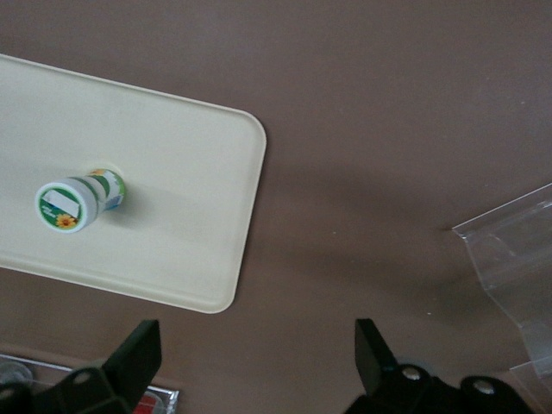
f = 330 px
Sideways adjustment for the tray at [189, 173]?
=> It's 0.101m left.
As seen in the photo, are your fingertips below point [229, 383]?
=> No.
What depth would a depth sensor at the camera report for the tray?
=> Roughly 0.400m.
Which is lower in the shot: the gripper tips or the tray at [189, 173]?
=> In the shot, the gripper tips appear lower than the tray at [189, 173].
